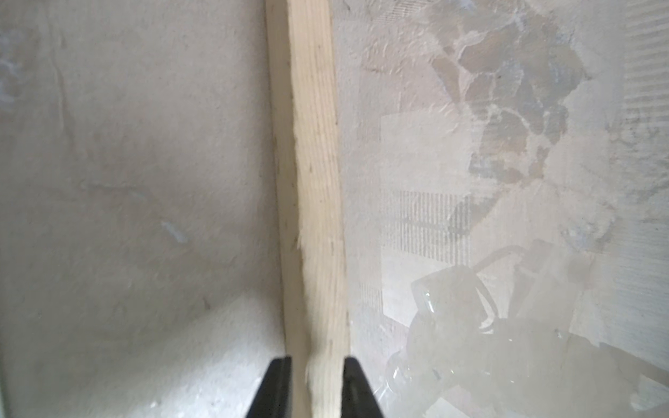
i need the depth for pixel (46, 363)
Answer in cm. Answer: 9.6cm
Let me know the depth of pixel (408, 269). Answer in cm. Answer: 14.8cm
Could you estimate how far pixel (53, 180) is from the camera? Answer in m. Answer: 0.092m
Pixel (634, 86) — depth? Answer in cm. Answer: 21.0cm
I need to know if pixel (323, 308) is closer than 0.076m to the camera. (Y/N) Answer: N
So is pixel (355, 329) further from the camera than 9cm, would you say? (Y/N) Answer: Y
